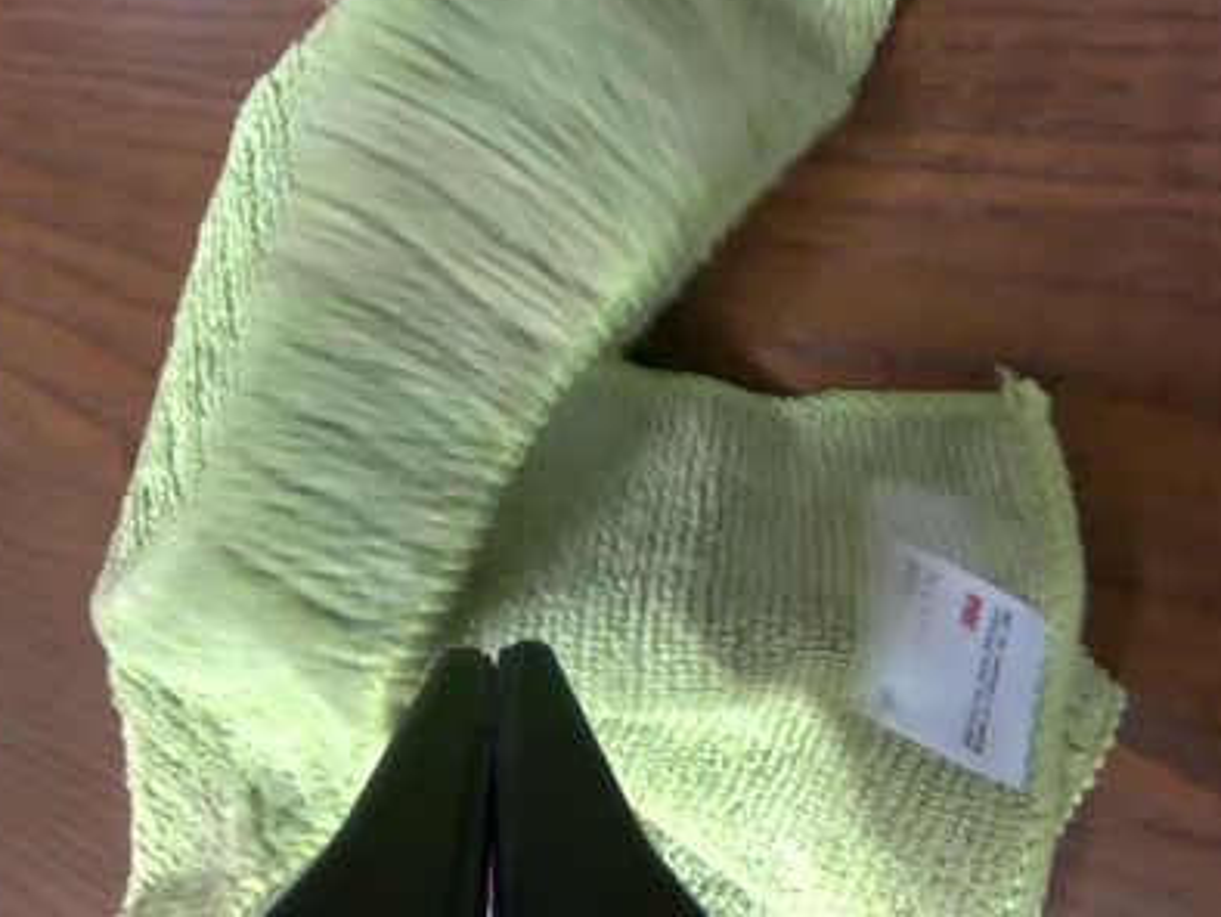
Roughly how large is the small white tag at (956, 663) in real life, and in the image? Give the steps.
Physical size ~ 2.1 cm
Edges: (941, 755), (971, 575)
Size in pixels = sqrt((971 - 941)**2 + (755 - 575)**2) = 182 px
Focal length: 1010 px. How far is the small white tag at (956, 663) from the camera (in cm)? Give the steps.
Depth = focal length * physical size / size in pixels = 1010 * 2.1 / 182 = 11.7 cm
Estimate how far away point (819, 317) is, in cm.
15.7
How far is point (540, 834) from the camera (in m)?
0.06
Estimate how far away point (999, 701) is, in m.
0.12
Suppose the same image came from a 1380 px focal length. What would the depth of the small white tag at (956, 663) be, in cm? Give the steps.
Depth = focal length * physical size / size in pixels = 1380 * 2.1 / 182 = 15.9 cm
